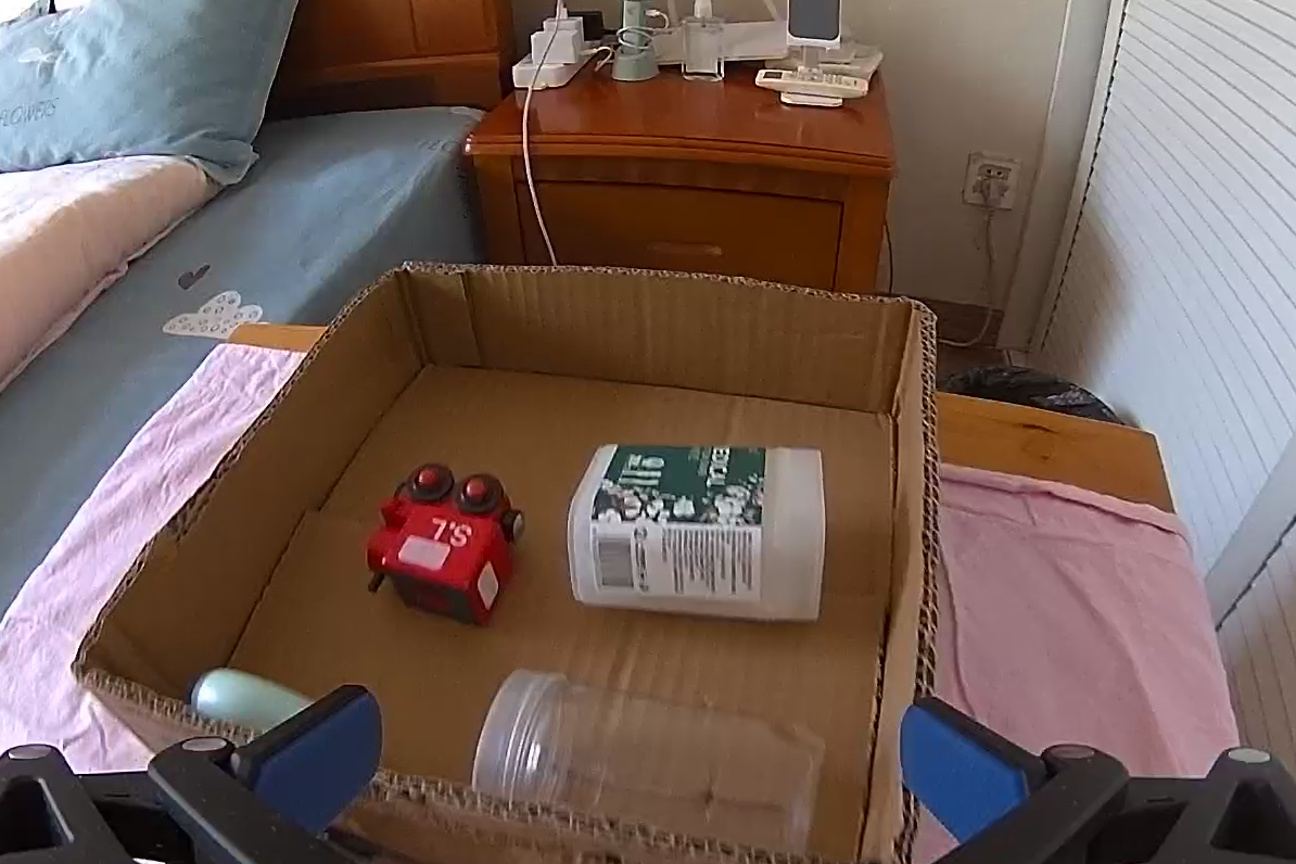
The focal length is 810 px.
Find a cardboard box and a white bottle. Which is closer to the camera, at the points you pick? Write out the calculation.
Cardboard box: at (505, 371), depth ~ 40.2 cm
White bottle: at (722, 533), depth ~ 25.2 cm
Compare the depths: 25.2 < 40.2
Closer to the camera: white bottle
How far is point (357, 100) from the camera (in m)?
0.984
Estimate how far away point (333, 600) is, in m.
0.301
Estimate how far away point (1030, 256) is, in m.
1.168
